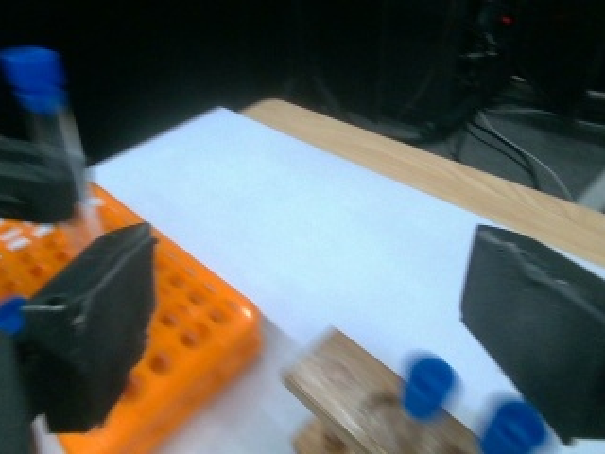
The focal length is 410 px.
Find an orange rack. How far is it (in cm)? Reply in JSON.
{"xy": [205, 341], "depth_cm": 24.0}
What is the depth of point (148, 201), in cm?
44.0
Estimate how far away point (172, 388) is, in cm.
21.9
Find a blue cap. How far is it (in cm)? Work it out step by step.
Position in the image: (432, 383)
Endpoints: (412, 416), (440, 361)
Size in pixels = sqrt((440 - 412)^2 + (416 - 361)^2) = 62 px
Physical size ≈ 2.1 cm
Distance from the camera = focal length * physical size / size in pixels = 410 * 2.1 / 62 = 13.9 cm
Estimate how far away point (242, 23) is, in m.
1.41
